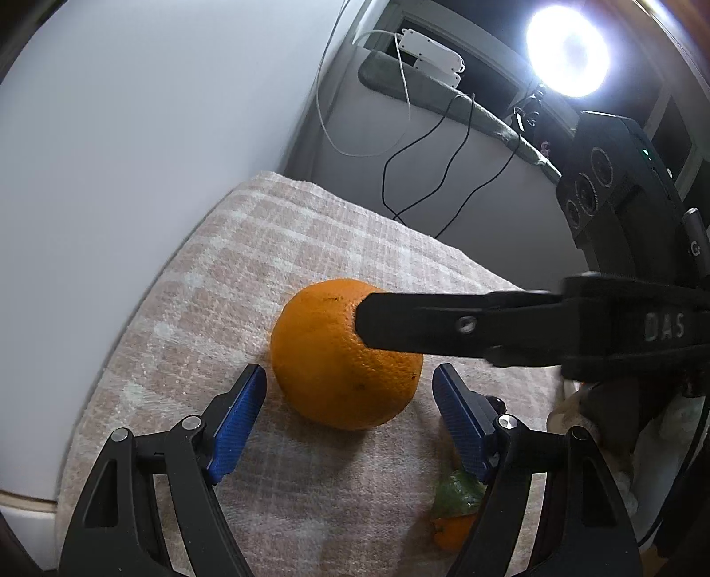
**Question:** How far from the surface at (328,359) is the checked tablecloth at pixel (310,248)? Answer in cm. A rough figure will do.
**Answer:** Looks like 13 cm.

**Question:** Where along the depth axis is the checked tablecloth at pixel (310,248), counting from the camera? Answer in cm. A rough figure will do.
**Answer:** About 21 cm from the camera.

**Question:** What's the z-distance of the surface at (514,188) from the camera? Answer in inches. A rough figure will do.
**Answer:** 19 in or so.

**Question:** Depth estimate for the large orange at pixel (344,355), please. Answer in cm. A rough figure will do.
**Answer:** The depth is 10 cm.

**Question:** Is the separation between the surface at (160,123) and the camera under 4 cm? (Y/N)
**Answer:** N

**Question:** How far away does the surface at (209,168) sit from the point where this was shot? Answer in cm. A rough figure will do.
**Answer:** Approximately 17 cm.

